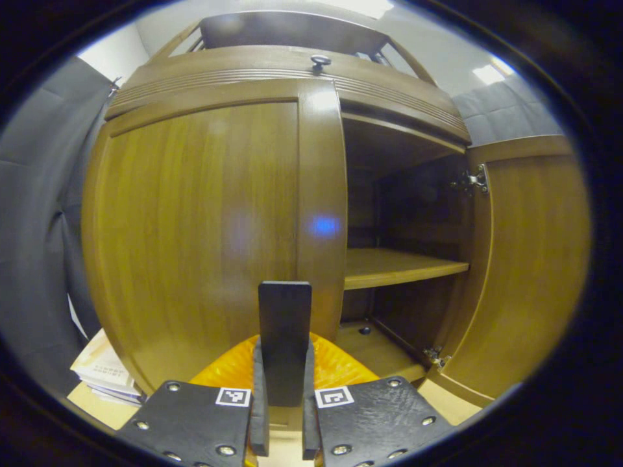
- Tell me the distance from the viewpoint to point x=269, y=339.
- Looks like 10.0 cm.
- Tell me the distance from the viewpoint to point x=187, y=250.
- Somewhere near 13.3 cm.
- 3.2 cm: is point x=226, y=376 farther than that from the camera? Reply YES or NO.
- YES
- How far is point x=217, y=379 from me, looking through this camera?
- I'd estimate 7.1 cm.
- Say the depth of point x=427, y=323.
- That's 37.1 cm.
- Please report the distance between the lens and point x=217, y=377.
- About 7.2 cm from the camera.
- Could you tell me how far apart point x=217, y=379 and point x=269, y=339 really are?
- My estimate is 4.0 cm.
